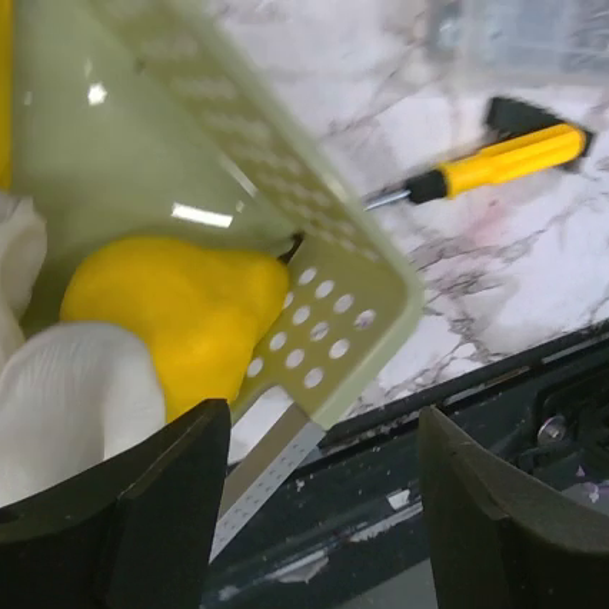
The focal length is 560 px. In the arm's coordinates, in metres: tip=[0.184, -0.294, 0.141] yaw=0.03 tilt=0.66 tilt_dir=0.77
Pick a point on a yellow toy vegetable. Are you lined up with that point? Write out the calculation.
Yellow toy vegetable: at (197, 303)
Where the gripper would land if it went straight down: (235, 334)
Offset right in the image ≈ -0.011 m
Offset up in the image ≈ 0.013 m
Image right, in the arm's axes = (cos(yaw), sin(yaw)) = (cos(0.03), sin(0.03)) = (1.000, 0.030)
Image up, in the arm's axes = (-sin(yaw), cos(yaw)) = (-0.030, 1.000)
Move = offset right × image right + offset up × image up = -0.011 × (1.000, 0.030) + 0.013 × (-0.030, 1.000) = (-0.011, 0.013) m
New position = tip + move = (0.184, -0.294) + (-0.011, 0.013) = (0.173, -0.281) m
Length of the move = √((-0.011)² + 0.013²) = 0.017 m
Lined up (within 0.02 m)? 0.017 < 0.02, so yes
